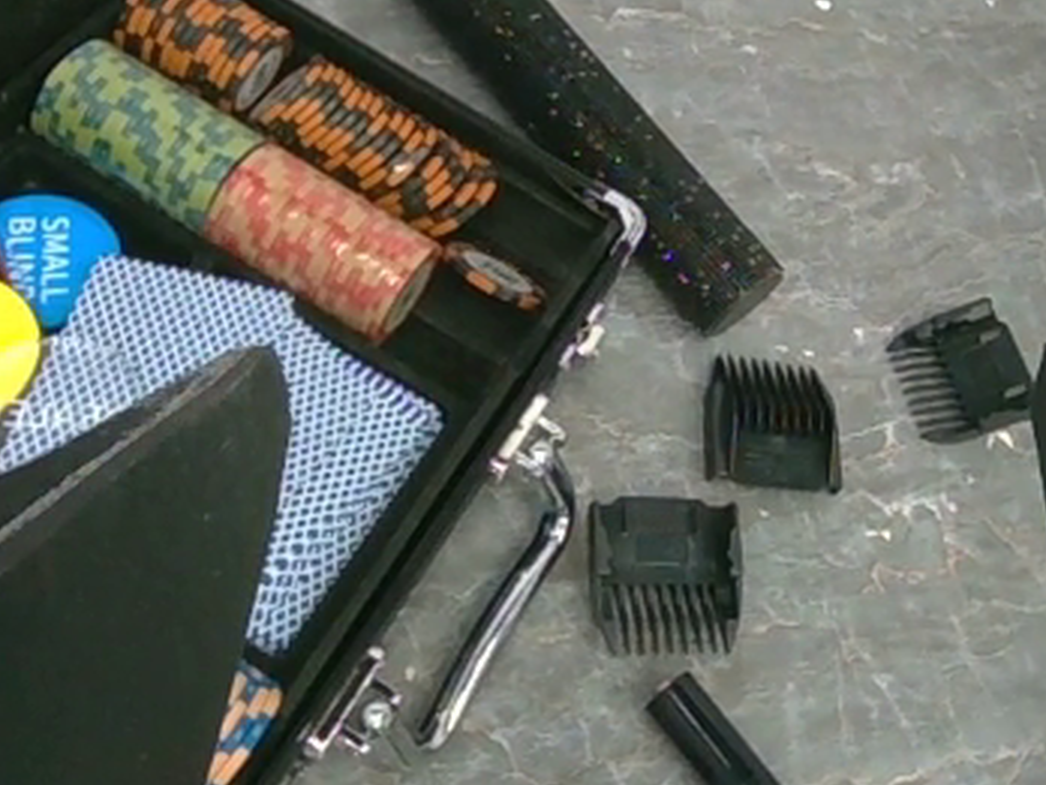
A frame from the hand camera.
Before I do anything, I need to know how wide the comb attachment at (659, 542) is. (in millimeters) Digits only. 50
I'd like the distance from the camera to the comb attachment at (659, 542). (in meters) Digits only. 0.429
